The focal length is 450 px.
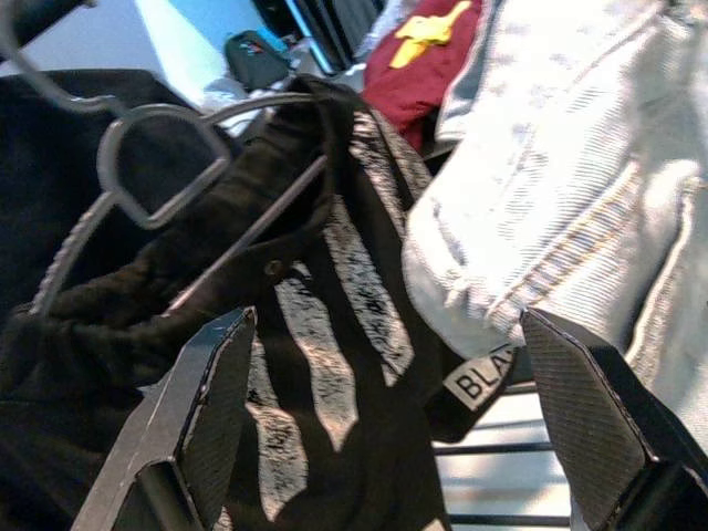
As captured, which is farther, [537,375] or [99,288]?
[99,288]

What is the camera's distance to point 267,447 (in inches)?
12.47

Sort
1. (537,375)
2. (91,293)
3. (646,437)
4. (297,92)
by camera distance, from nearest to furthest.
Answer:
(646,437), (537,375), (91,293), (297,92)

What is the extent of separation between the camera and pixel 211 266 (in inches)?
11.12

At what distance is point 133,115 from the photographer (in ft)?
0.796

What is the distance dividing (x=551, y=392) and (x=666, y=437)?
3.1 centimetres

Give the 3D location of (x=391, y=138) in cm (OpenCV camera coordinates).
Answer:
(3.1, -10.0, 37.1)

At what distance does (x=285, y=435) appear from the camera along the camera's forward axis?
1.072 feet

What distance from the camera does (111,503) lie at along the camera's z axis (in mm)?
61

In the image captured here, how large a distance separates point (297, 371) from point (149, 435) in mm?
272

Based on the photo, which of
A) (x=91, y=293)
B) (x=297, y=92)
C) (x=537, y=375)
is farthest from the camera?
(x=297, y=92)

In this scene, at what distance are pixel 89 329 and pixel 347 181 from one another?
20.4cm

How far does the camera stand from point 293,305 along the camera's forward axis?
0.335 metres

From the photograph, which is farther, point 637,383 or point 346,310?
point 346,310

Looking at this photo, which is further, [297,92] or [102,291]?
[297,92]

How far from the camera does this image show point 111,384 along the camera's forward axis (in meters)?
0.230

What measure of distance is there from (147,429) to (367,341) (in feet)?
1.020

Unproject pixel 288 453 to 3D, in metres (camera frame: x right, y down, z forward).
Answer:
(-0.048, 0.143, 0.326)

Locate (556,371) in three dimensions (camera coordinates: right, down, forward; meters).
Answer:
(0.044, 0.024, 0.095)

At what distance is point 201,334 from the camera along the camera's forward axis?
0.094 meters

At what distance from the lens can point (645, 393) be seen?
0.250 feet

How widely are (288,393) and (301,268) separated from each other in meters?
0.094

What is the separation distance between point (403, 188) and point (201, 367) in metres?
0.310
